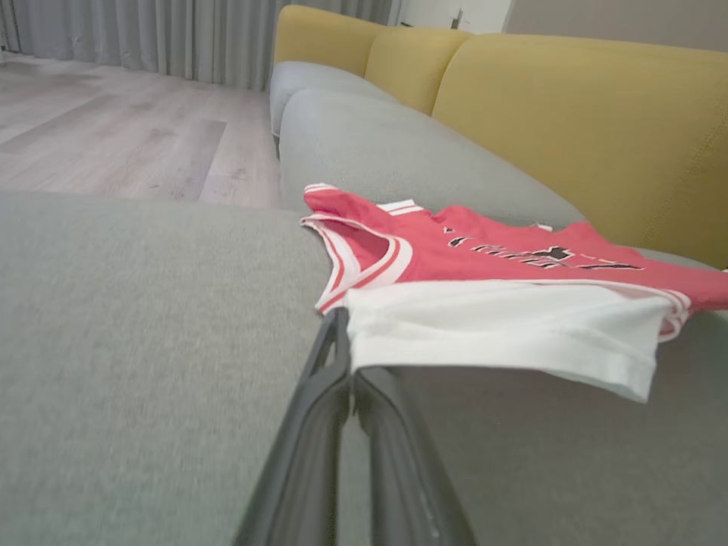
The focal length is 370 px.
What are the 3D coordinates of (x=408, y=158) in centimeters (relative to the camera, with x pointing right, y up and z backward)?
(8.4, 22.0, -72.2)

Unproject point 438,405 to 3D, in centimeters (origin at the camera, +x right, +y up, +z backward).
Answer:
(3.9, -6.9, -19.1)

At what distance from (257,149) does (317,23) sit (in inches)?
46.26

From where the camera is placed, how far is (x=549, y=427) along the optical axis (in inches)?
7.71

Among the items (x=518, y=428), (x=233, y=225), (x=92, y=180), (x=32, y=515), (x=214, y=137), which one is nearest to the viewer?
(x=32, y=515)

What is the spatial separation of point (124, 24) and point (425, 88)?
2670 millimetres

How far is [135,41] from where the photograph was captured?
2869 mm

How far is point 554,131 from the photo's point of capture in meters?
0.926

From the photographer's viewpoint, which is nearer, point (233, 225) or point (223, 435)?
point (223, 435)

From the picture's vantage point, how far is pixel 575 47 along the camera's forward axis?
93.3 cm

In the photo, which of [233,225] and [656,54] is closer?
[233,225]

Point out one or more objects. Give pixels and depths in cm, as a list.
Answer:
- garment [509, 258]: 30.2 cm

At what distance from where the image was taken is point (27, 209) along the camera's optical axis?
0.928ft

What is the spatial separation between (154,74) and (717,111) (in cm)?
349.6

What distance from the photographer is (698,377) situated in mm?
263

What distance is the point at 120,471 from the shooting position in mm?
131

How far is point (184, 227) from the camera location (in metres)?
0.299

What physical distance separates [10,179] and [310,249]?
1.293 meters
